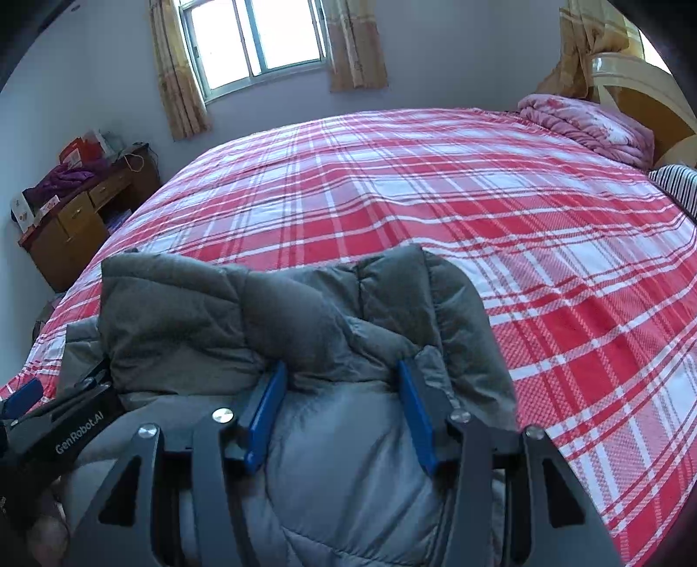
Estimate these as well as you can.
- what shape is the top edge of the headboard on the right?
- curved, like an arch
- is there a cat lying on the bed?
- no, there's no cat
- Nearer to camera: the jacket near (196, 305), or the surface at (497, 432)?
- the surface at (497, 432)
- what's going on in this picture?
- black grippers with blue pads are holding a puffy grey garment over a bed with a red and white plaid cover, with a desk and a curtained window in the background.
